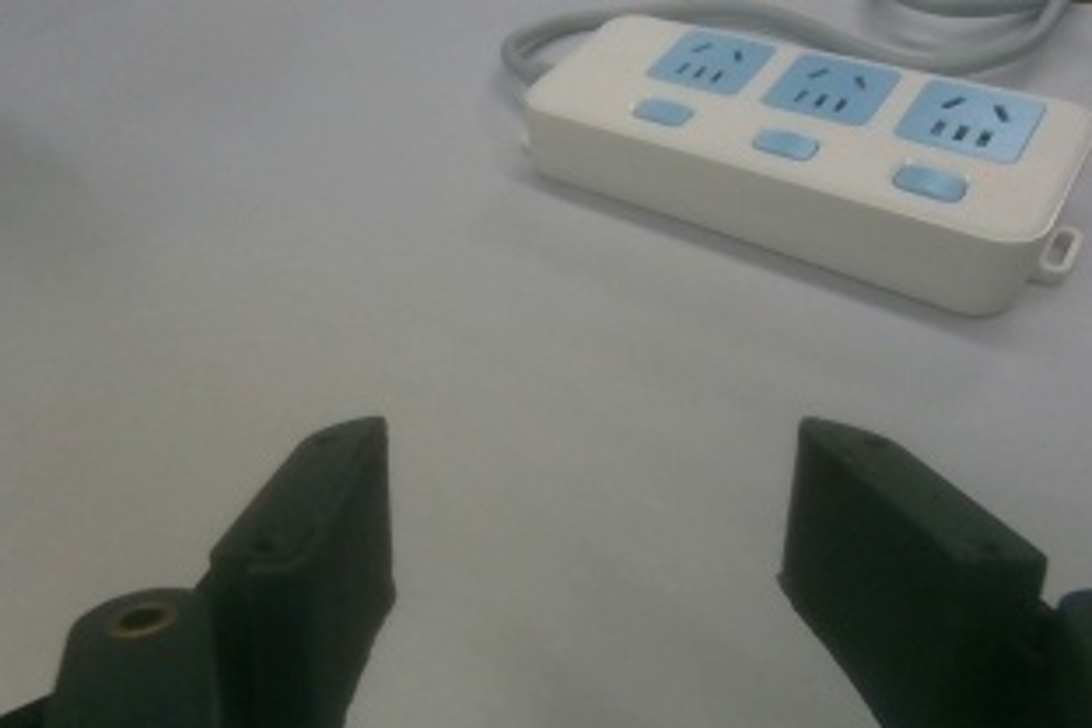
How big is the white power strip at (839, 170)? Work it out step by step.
Actual size ≈ 15.9 cm
Edge pixels: (529, 105), (1056, 216)
Apparent size = √((1056 - 529)² + (216 - 105)²) = 539 px
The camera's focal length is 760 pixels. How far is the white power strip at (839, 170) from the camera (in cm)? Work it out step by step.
Distance = focal length × actual size / apparent size = 760 × 15.9 / 539 = 22.4 cm
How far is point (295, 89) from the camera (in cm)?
34.1
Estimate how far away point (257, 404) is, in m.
0.230
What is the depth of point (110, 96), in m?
0.357
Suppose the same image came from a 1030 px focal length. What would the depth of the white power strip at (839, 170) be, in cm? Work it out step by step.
Distance = focal length × actual size / apparent size = 1030 × 15.9 / 539 = 30.4 cm
